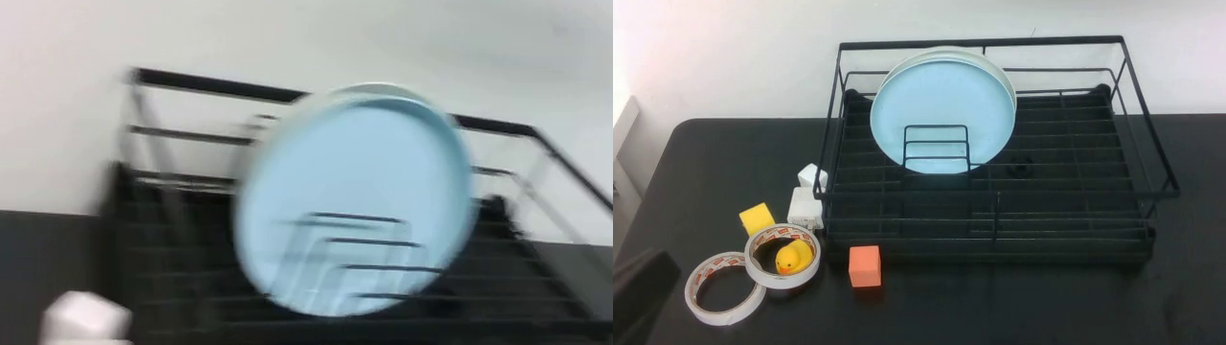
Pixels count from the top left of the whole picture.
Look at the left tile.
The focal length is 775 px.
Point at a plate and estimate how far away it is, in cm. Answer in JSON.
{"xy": [353, 200], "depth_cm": 62.8}
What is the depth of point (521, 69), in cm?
78.8
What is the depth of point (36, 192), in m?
0.649
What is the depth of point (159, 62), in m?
0.638
